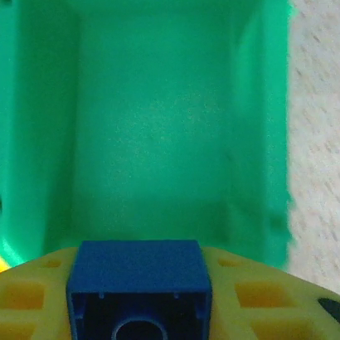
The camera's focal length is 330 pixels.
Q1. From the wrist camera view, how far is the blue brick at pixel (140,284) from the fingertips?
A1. About 2.6cm from the blue brick at pixel (140,284).

